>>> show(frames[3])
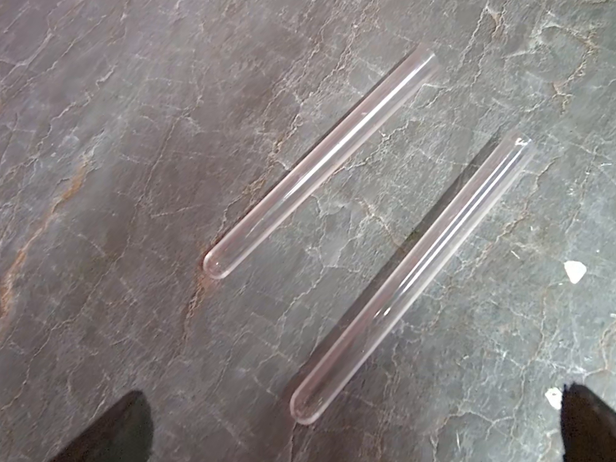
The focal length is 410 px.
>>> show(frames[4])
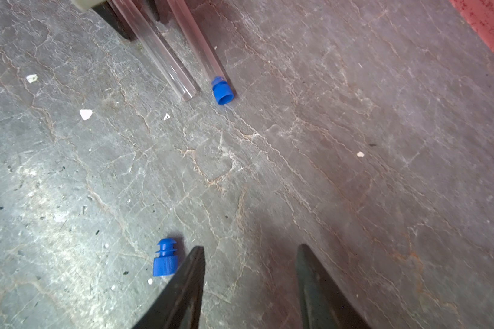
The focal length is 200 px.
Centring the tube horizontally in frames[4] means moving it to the right.
